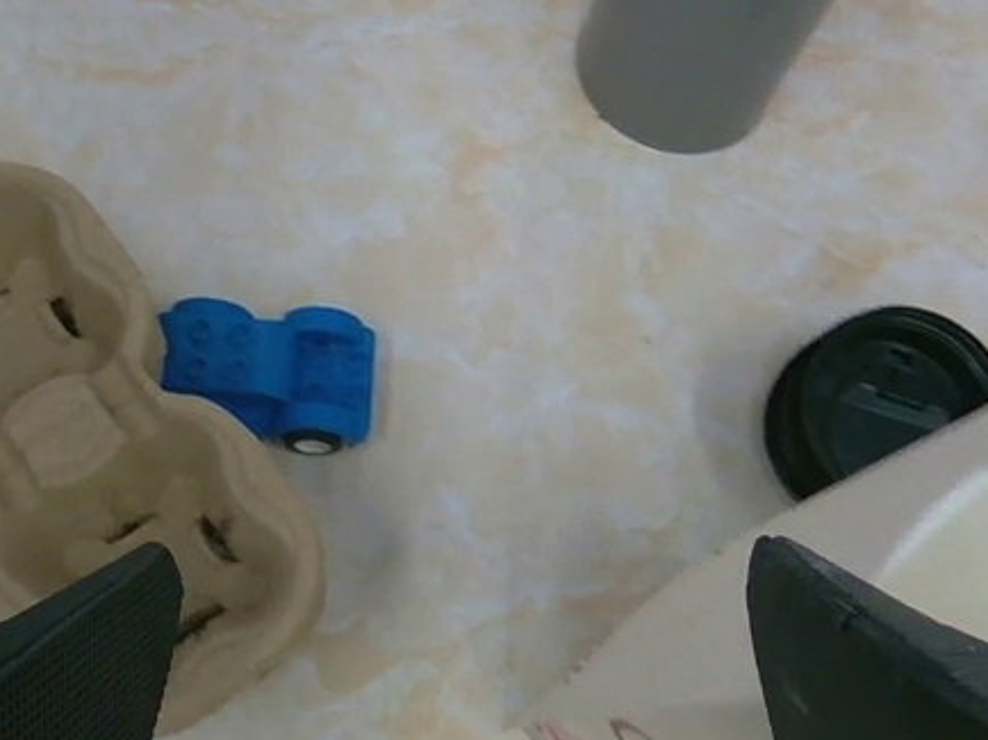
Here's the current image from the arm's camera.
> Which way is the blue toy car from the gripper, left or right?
left
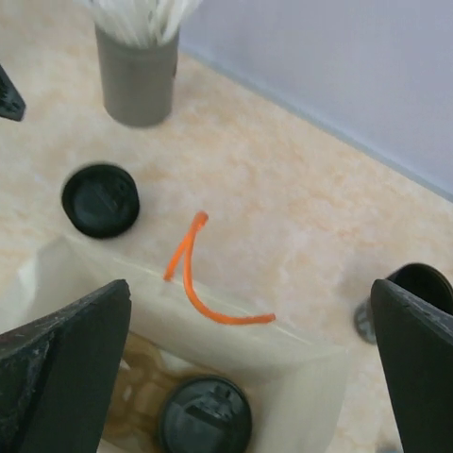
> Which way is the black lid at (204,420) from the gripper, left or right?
left
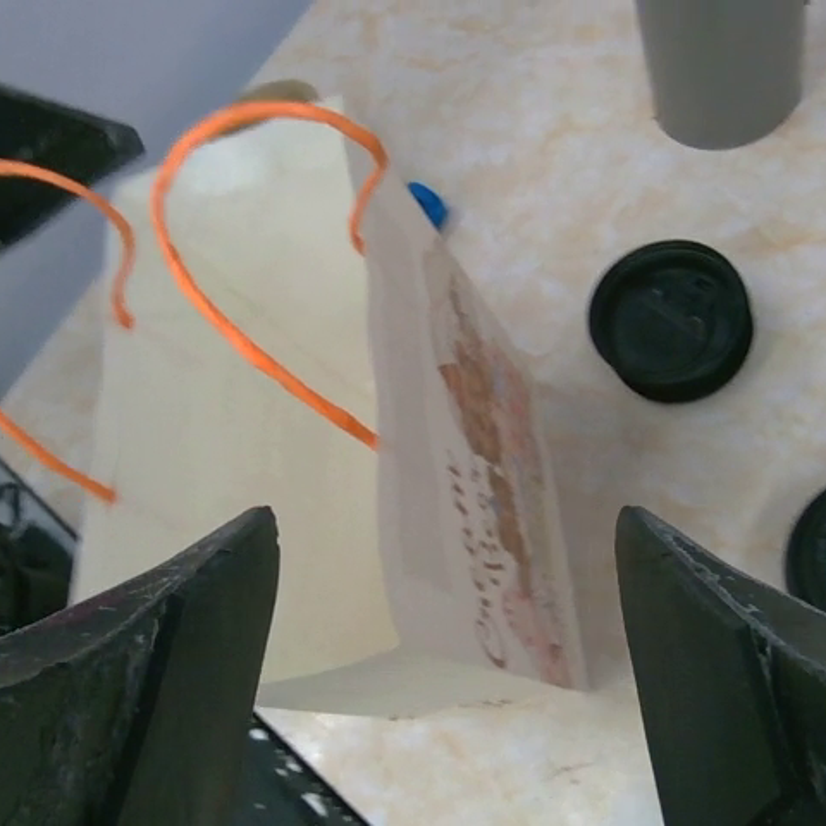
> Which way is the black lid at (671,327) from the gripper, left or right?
right
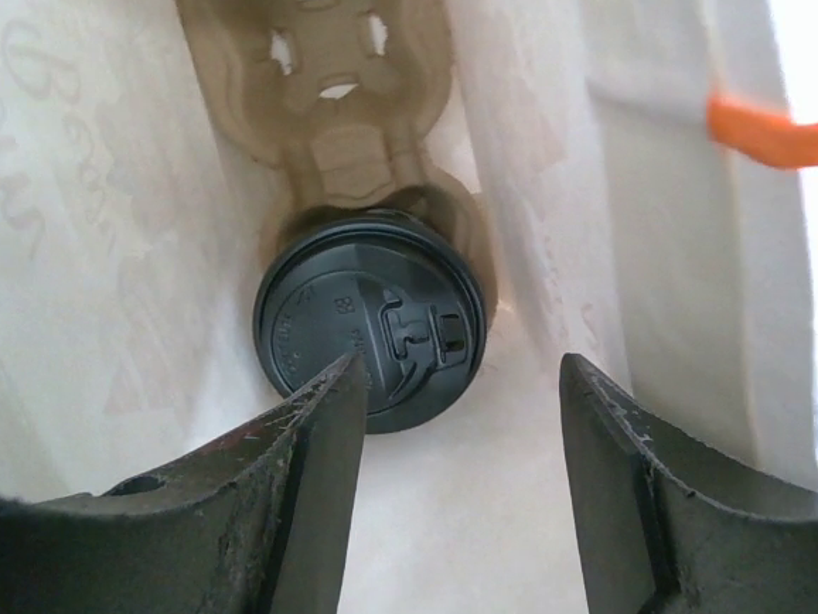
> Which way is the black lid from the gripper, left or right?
left
